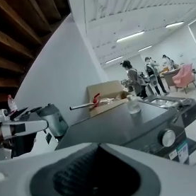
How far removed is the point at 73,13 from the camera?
58.26 inches

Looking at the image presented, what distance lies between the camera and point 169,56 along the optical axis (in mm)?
4804

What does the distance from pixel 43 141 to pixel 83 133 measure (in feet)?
1.01

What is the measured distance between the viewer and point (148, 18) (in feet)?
9.87

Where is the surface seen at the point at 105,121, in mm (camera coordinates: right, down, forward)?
(49, 148, 666)

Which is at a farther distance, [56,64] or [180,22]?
[180,22]

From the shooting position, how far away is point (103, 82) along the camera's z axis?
6.095 feet

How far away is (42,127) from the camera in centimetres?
21.7

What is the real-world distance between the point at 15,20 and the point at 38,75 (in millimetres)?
979

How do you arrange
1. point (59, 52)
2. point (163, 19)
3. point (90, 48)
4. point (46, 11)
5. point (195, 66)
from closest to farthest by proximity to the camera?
1. point (46, 11)
2. point (59, 52)
3. point (90, 48)
4. point (163, 19)
5. point (195, 66)

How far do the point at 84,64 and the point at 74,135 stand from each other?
144.1 cm

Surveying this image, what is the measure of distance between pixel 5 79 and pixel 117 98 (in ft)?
5.75

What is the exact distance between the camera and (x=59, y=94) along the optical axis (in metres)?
1.79

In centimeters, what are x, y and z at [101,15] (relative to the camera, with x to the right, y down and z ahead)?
(8.5, -201.1, 220.0)

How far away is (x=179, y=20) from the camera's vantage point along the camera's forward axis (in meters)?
3.52

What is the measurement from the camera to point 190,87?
324.3cm

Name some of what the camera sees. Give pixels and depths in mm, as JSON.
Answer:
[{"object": "round dial", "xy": [168, 139], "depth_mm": 344}]

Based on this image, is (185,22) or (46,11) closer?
(46,11)
